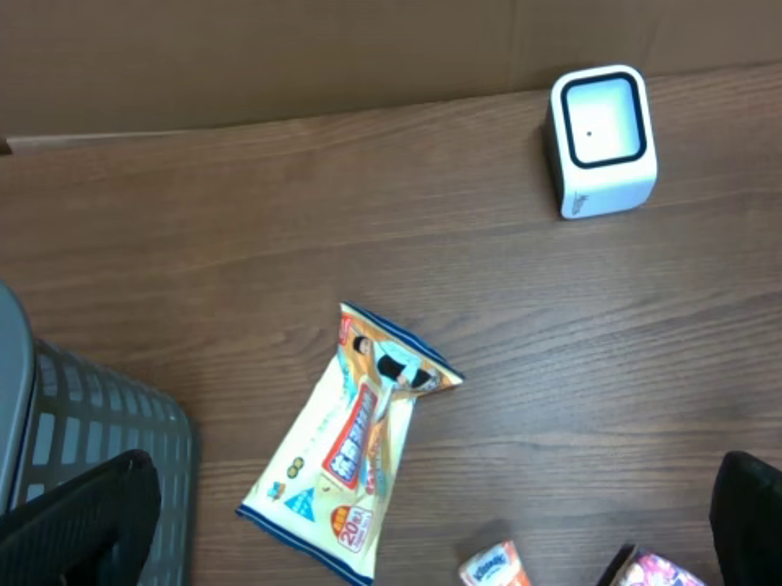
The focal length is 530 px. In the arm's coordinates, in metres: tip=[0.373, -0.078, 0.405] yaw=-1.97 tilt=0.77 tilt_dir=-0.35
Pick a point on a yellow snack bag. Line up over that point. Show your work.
Yellow snack bag: pixel (316, 502)
Where the gripper would land: (445, 469)
Error right in the image: about -0.113 m
Error up in the image: about -0.028 m
Image right, in the arm's axes = (cos(yaw), sin(yaw)) = (cos(-1.97), sin(-1.97)) = (-0.389, -0.921)
Image up, in the arm's axes = (-sin(yaw), cos(yaw)) = (0.921, -0.389)
Move = error right * image right + error up * image up = -0.113 * (-0.389, -0.921) + (-0.028) * (0.921, -0.389) = (0.018, 0.115) m
Target = tip + move = (0.373, -0.078) + (0.018, 0.115) = (0.391, 0.037) m
Distance to move = sqrt(0.018^2 + 0.115^2) = 0.116 m
Lined up before moving (within 0.02 m)? 0.116 >= 0.02, so no
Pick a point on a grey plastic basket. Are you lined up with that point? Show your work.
Grey plastic basket: pixel (20, 414)
Where the gripper would land: (445, 469)
Error right in the image: about -0.199 m
Error up in the image: about 0.024 m
Image right, in the arm's axes = (cos(yaw), sin(yaw)) = (cos(-1.97), sin(-1.97)) = (-0.389, -0.921)
Image up, in the arm's axes = (-sin(yaw), cos(yaw)) = (0.921, -0.389)
Move = error right * image right + error up * image up = -0.199 * (-0.389, -0.921) + 0.024 * (0.921, -0.389) = (0.100, 0.174) m
Target = tip + move = (0.373, -0.078) + (0.100, 0.174) = (0.473, 0.096) m
Distance to move = sqrt(0.100^2 + 0.174^2) = 0.201 m
Lined up (within 0.02 m)? 0.201 >= 0.02, so no
